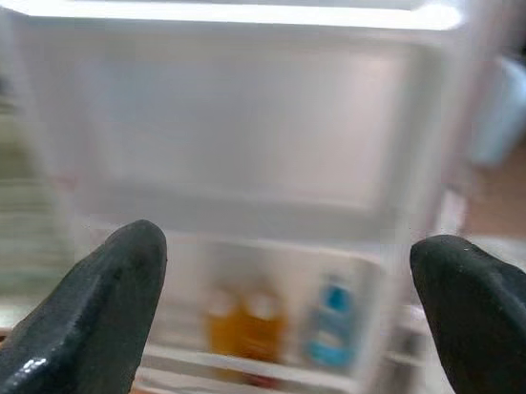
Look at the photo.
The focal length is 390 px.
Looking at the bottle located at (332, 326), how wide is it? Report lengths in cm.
5.7cm
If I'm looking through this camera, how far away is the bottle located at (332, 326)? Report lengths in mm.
487mm
